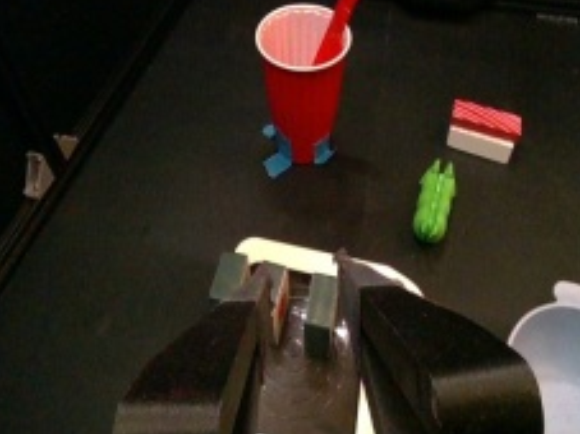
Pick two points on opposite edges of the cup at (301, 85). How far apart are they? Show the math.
Real size ≈ 7.8 cm
Edge pixels: (266, 91), (340, 79)
Size in the image = √((340 - 266)² + (91 - 79)²) = 75 px
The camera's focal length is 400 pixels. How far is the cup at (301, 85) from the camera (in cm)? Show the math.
Distance from the camera = focal length · real size / size in the image = 400 · 7.8 / 75 = 41.6 cm
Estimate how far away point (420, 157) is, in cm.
47.4
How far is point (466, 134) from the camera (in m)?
0.460
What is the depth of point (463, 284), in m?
0.389
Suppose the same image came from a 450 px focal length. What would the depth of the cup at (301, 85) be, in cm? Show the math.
Distance from the camera = focal length · real size / size in the image = 450 · 7.8 / 75 = 46.8 cm
